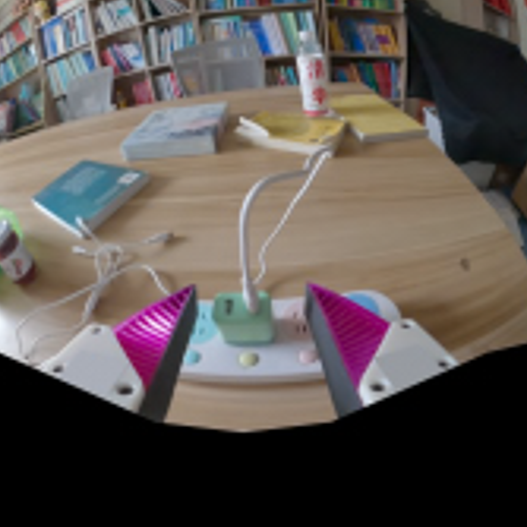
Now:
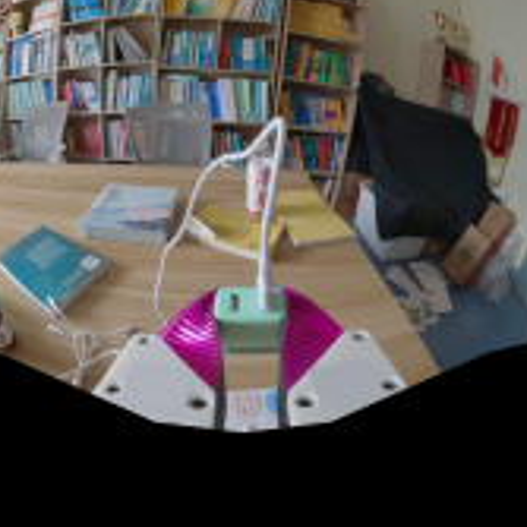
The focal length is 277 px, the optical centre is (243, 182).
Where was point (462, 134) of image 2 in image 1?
[512, 58]
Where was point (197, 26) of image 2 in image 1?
out of view
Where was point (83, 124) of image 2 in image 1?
[132, 84]
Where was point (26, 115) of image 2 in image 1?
[71, 88]
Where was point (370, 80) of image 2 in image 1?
[415, 3]
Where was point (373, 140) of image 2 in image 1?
[430, 61]
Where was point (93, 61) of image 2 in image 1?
[129, 23]
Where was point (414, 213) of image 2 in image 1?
[481, 135]
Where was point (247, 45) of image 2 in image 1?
out of view
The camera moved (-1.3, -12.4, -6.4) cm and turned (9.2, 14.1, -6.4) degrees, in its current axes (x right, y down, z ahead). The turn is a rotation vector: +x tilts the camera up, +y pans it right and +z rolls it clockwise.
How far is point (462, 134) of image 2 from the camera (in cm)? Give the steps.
Same point in image 1: (512, 58)
Lens distortion: too large to triangulate
Depth by eye ≈ 191.2 cm
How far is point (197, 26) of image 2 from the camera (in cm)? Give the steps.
Same point in image 1: out of view, so can't triangulate
Depth by eye ≈ 166.0 cm
